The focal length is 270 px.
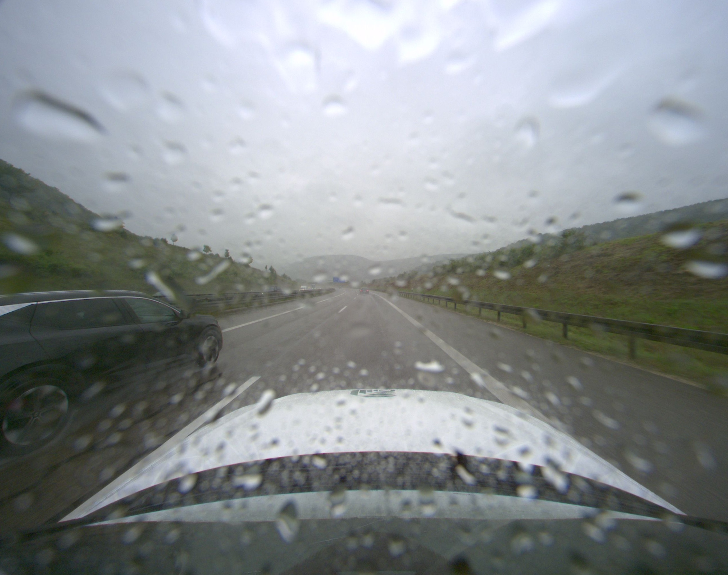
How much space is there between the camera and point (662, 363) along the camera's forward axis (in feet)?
16.5

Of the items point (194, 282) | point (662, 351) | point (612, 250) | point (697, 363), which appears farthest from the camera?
point (194, 282)

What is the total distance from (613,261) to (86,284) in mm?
50245

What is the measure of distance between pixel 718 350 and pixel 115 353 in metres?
8.60

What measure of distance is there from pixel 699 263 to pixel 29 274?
5108 centimetres

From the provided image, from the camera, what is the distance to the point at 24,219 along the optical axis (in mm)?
43302

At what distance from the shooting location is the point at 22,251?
97.9 feet

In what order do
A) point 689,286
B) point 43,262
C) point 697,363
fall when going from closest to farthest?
point 697,363 → point 689,286 → point 43,262

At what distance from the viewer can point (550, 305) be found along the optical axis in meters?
13.6

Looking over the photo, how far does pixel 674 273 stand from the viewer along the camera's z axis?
10.2 meters

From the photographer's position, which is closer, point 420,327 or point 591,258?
point 420,327

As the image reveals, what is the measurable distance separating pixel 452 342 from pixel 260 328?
7457 millimetres

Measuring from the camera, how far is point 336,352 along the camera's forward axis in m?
6.37

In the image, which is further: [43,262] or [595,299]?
[43,262]

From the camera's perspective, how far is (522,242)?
1003 inches

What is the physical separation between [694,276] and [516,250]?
16859mm

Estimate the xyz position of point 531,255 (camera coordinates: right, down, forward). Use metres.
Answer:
(14.37, -2.61, 24.13)

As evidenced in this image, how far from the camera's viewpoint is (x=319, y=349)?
6.81 meters

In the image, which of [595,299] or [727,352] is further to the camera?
[595,299]

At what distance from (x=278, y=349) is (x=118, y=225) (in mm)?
85924

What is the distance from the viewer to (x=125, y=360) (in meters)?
3.44

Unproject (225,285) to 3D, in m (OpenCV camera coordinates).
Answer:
(-34.93, -0.06, 66.41)

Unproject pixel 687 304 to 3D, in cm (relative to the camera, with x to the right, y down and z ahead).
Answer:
(979, 55, 836)
